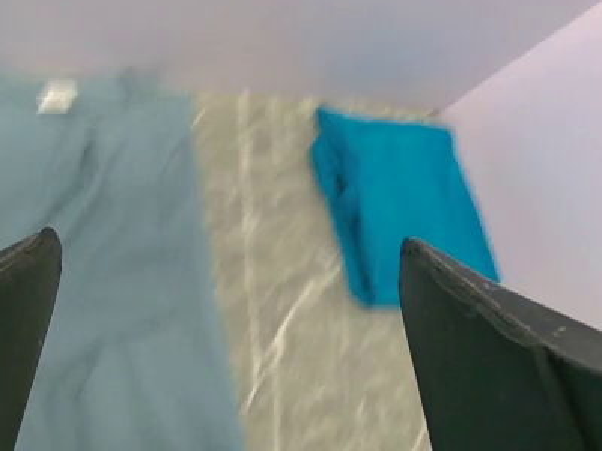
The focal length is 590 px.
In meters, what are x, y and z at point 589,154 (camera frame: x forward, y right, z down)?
(0.725, 0.342, -0.086)

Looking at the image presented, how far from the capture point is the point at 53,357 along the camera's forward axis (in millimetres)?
426

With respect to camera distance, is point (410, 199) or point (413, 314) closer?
point (413, 314)

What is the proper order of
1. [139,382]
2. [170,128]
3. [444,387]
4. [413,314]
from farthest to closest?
[170,128], [139,382], [413,314], [444,387]

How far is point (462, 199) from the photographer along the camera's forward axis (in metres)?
0.74

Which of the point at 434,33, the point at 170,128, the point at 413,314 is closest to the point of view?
the point at 413,314

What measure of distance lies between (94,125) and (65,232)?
0.360 ft

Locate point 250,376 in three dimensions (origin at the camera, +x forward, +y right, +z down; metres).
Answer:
(0.519, -0.045, 0.130)

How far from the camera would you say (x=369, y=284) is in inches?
24.27

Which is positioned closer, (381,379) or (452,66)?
(381,379)

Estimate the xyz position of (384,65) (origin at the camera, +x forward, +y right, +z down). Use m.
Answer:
(0.694, 0.098, -0.190)

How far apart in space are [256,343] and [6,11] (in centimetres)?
34.6

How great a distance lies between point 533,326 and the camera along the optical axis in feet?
0.30

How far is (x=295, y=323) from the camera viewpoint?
0.57 m

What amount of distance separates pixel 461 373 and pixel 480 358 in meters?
0.01

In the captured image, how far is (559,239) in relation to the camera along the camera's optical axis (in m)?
0.76

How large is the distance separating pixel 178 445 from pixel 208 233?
0.18 metres

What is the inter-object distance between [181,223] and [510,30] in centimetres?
45.6

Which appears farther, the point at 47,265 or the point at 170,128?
the point at 170,128

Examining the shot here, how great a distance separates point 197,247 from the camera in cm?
53.6

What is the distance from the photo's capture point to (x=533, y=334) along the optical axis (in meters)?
0.09

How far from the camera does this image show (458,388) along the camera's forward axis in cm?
11.1

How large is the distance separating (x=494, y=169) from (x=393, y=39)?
27.3 centimetres
